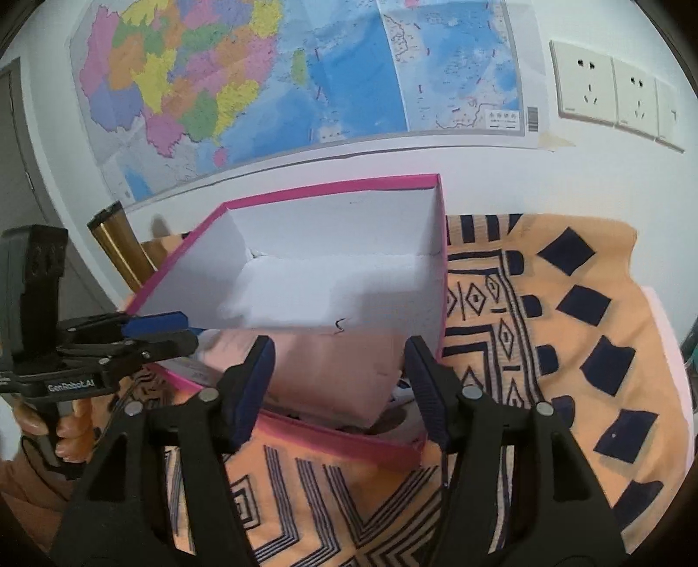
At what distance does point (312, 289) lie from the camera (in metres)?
0.322

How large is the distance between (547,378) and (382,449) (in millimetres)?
169

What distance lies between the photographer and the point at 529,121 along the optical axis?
0.628ft

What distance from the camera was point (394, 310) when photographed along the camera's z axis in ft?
0.877

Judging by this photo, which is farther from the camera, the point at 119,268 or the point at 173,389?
the point at 119,268

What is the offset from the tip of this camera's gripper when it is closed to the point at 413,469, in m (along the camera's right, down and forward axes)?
(0.053, 0.105, 0.021)

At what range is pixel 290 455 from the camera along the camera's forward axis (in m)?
0.181

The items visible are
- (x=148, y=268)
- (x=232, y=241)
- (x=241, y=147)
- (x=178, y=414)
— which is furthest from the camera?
(x=148, y=268)

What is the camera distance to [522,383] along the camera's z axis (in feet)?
0.556

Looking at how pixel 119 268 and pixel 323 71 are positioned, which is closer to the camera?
pixel 323 71

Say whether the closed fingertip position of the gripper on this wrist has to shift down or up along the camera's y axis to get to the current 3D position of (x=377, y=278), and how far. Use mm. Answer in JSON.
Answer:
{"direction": "up", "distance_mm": 31}

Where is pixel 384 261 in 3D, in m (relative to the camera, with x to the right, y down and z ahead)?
(0.056, -0.014, 0.322)

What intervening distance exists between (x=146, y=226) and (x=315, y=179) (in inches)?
20.28

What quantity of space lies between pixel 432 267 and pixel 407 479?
0.222m

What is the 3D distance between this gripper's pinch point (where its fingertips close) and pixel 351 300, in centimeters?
16.4

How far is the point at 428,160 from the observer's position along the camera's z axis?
269 millimetres

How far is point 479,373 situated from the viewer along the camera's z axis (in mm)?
193

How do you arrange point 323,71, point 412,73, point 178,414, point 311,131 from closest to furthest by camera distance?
point 178,414 → point 412,73 → point 323,71 → point 311,131

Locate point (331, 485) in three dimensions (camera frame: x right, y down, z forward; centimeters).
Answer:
(-0.5, 15.8, 15.5)

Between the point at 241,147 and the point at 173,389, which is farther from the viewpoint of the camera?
the point at 241,147

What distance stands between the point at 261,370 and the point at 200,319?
0.270 metres

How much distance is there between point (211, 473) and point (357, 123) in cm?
31.2

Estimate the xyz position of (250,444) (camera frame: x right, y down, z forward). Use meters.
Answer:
(-0.078, 0.151, 0.193)

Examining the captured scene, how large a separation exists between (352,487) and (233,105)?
0.434 m

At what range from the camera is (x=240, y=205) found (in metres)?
0.344

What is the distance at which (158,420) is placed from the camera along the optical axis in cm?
6.1

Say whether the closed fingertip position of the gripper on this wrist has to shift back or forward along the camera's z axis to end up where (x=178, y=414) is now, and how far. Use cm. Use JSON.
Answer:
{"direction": "back", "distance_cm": 6.4}
